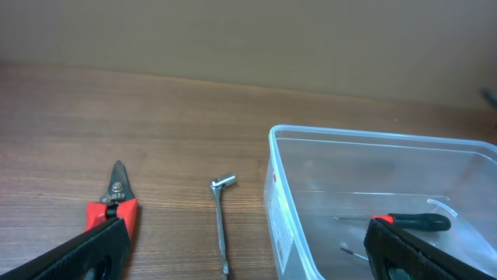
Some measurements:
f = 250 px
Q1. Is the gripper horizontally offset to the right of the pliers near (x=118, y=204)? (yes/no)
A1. Yes

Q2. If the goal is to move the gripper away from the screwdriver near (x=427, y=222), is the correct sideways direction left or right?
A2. Left

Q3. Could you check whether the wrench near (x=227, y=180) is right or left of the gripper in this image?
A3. Left

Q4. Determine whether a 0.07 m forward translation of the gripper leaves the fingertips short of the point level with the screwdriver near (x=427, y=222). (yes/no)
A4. Yes

